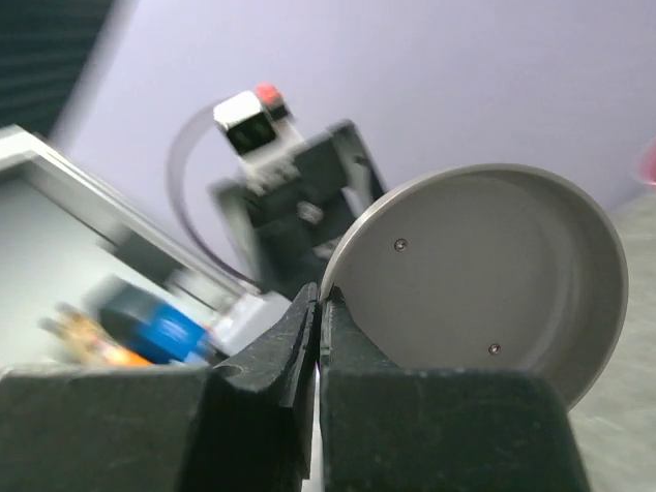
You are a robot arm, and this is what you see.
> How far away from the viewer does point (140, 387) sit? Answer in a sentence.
The depth is 3.3 cm.
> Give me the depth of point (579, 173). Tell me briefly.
About 67.7 cm.
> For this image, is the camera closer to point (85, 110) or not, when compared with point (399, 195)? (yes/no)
No
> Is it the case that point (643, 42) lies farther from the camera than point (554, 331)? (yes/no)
Yes
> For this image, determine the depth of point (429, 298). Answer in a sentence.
Point (429, 298) sits about 15.1 cm away.
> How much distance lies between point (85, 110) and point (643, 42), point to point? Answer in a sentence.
I get 98.8 cm.
